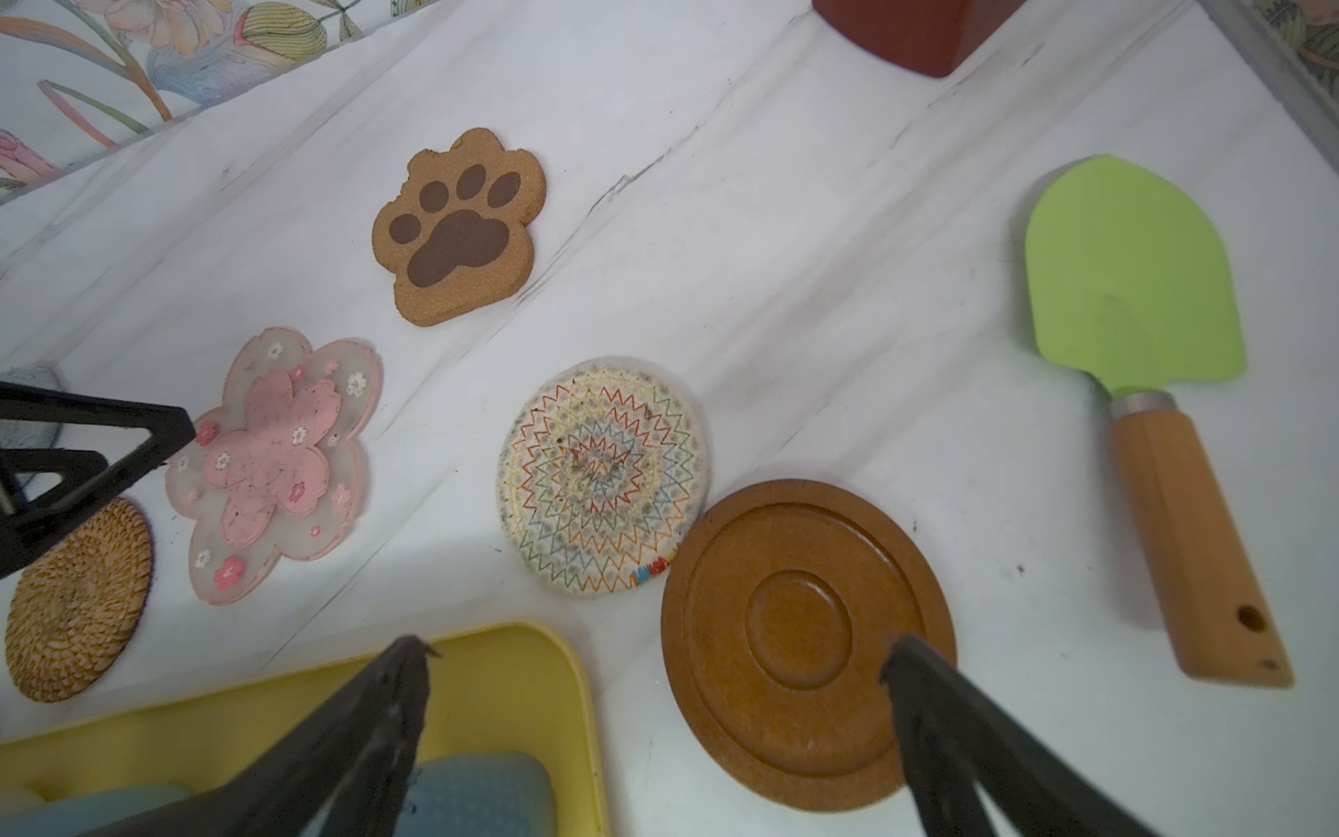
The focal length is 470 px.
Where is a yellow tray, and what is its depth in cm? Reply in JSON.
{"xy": [509, 699], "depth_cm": 20.7}
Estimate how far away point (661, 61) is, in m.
0.290
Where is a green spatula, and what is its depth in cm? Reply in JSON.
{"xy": [1127, 257], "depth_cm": 19.4}
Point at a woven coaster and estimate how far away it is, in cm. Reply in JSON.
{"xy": [602, 469], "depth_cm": 22.3}
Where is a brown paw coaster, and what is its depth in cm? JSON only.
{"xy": [453, 242], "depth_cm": 28.4}
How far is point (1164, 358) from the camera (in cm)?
18.2
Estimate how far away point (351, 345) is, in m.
0.287
